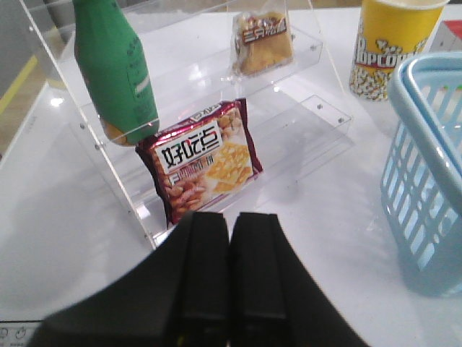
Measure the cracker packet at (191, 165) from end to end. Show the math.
Real size ≈ 13.6 cm
Edges: (155, 184), (251, 135)
Size in pixels = √((251 − 155)² + (184 − 135)²) = 108 px
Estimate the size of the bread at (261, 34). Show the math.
Real size ≈ 7.0 cm
Edges: (260, 16), (264, 69)
Size in pixels = √((264 − 260)² + (69 − 16)²) = 53 px
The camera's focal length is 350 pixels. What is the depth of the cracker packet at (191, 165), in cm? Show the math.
Depth = focal length × real size / size in pixels = 350 × 13.6 / 108 = 44.1 cm
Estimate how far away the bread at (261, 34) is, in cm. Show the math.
Depth = focal length × real size / size in pixels = 350 × 7.0 / 53 = 46.2 cm
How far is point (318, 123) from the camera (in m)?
0.58
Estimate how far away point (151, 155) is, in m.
0.38
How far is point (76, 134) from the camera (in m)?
0.58
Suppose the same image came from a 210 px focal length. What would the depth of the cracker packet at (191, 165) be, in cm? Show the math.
Depth = focal length × real size / size in pixels = 210 × 13.6 / 108 = 26.4 cm
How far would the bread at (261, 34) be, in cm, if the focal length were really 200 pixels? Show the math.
Depth = focal length × real size / size in pixels = 200 × 7.0 / 53 = 26.4 cm
